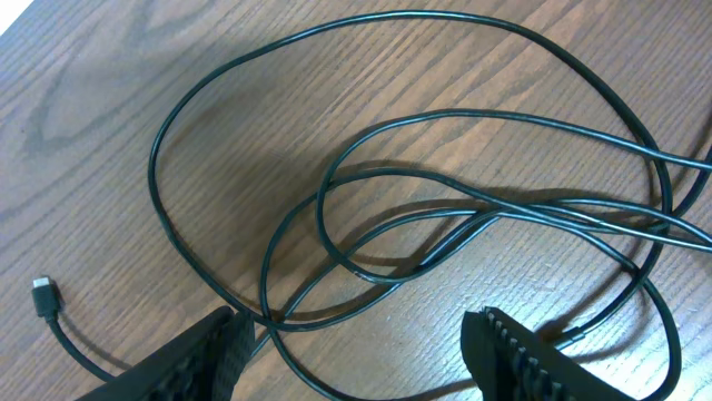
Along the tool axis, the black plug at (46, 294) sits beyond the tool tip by 5 in.
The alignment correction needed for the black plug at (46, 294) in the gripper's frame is 8 in to the left and 4 in down.
